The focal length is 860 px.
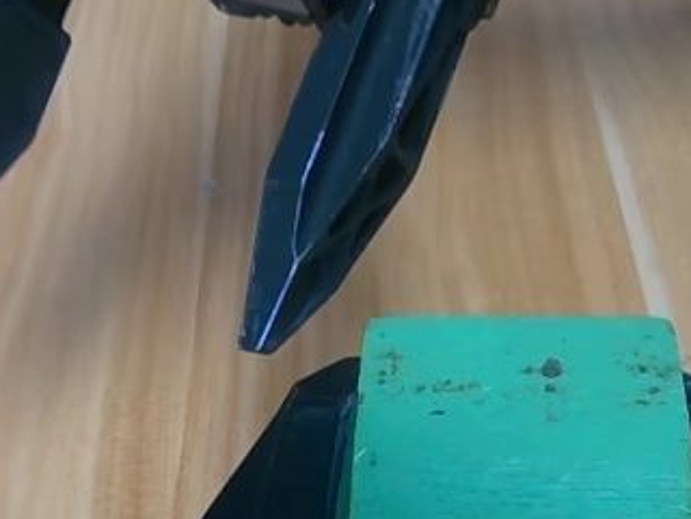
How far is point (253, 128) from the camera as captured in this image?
34.2 centimetres

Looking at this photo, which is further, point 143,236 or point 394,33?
point 143,236

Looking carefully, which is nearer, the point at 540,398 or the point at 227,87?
the point at 540,398

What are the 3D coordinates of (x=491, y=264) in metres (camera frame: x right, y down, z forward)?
(0.047, 0.002, 0.279)

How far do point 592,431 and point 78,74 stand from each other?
330 millimetres

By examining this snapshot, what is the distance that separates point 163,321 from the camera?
284 millimetres

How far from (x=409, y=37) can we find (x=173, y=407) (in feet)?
0.459

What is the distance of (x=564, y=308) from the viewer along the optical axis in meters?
0.262

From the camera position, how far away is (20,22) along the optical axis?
19.4 centimetres

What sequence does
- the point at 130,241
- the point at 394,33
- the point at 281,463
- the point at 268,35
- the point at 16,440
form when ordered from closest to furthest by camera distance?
the point at 281,463 < the point at 394,33 < the point at 16,440 < the point at 130,241 < the point at 268,35

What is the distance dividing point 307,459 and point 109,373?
0.627ft

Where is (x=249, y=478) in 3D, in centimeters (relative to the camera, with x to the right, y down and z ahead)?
(-1.1, 2.4, 9.5)

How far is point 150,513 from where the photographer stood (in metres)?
0.239

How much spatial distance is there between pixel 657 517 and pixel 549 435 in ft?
0.050

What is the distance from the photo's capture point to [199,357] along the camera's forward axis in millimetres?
272

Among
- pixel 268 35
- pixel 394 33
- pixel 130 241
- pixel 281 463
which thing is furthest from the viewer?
pixel 268 35

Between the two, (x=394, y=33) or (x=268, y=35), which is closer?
(x=394, y=33)

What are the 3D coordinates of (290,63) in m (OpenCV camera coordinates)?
(-0.021, -0.079, 0.366)

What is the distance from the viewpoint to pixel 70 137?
1.161 feet

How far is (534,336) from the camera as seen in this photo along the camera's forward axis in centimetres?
10.6

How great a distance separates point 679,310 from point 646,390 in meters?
0.168

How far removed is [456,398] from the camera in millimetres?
102

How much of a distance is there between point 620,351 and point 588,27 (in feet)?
0.913
